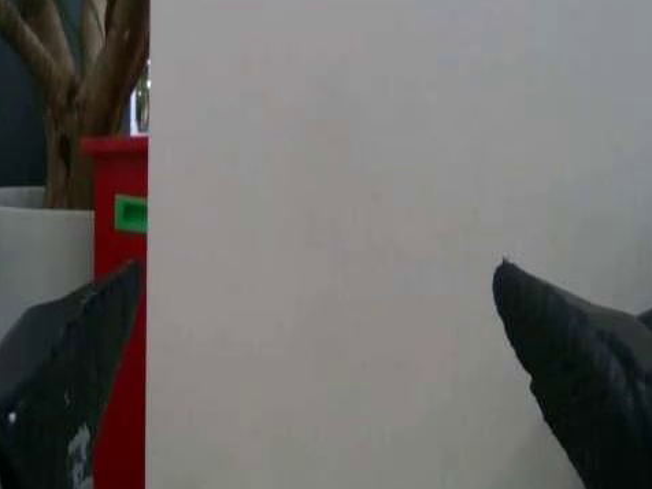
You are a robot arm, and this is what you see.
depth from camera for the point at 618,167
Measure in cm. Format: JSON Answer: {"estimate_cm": 41.7}
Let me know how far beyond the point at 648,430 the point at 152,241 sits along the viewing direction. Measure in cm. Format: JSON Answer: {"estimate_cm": 39.7}
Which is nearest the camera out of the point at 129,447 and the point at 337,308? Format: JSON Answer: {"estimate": "point at 337,308"}
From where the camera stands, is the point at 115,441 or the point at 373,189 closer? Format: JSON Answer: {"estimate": "point at 373,189"}
